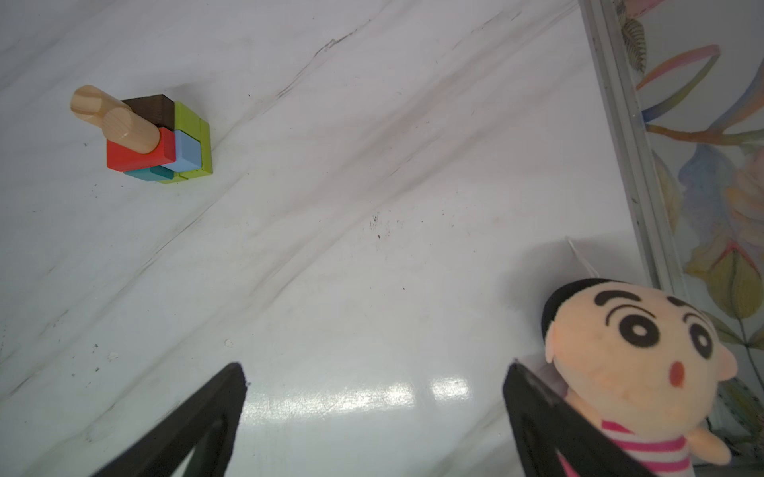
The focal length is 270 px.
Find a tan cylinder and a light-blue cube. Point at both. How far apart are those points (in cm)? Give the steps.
Tan cylinder: pixel (128, 130), depth: about 23.4 cm
Light-blue cube: pixel (187, 163), depth: about 28.5 cm
Offset across the image: about 2.2 cm
Depth offset = 28.5 - 23.4 = 5.1 cm
Total distance = sqrt(offset across the image^2 + depth offset^2) = sqrt(2.2^2 + 5.1^2) = 5.6 cm
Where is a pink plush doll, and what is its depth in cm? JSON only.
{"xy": [640, 358], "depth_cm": 18.2}
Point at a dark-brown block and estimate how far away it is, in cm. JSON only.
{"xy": [155, 108], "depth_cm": 26.6}
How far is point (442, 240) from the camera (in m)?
0.289
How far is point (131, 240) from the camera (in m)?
0.317
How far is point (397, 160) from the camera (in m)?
0.302
